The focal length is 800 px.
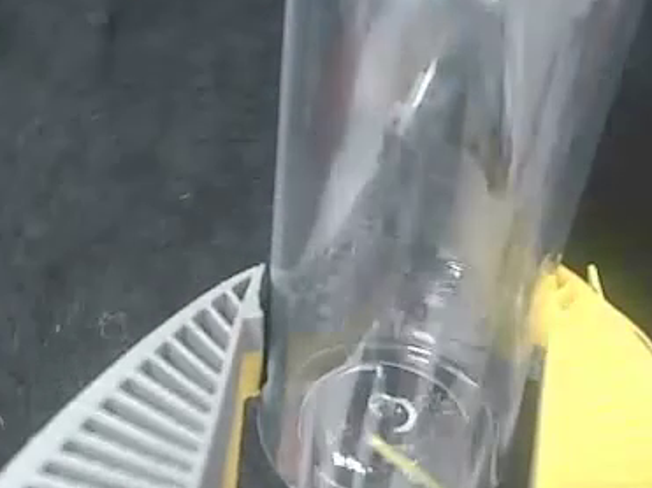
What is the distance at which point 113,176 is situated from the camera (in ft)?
0.604

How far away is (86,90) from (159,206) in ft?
0.100

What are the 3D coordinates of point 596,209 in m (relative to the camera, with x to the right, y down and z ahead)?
(0.056, -0.007, 0.163)

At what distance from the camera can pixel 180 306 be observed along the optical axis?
18.7 centimetres

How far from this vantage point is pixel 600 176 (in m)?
0.161

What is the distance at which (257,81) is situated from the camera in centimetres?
17.3

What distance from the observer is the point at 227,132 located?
0.176 metres

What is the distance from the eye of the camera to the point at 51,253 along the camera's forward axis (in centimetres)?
19.1

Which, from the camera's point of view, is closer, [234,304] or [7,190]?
[234,304]

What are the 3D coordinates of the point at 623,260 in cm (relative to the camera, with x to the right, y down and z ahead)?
(6.2, 0.4, 16.4)

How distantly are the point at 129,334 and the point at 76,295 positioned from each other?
15mm

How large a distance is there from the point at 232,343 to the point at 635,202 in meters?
0.093

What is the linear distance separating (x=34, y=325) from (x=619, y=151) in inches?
5.47

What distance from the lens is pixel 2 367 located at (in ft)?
0.655

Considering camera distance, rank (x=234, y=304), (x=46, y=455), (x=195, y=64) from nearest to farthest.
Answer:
1. (x=46, y=455)
2. (x=234, y=304)
3. (x=195, y=64)

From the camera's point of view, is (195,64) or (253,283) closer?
(253,283)

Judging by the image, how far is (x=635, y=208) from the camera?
0.161 m

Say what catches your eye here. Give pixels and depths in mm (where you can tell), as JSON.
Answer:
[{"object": "clear bottle", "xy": [454, 86]}, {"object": "black desk", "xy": [16, 34], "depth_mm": 183}]
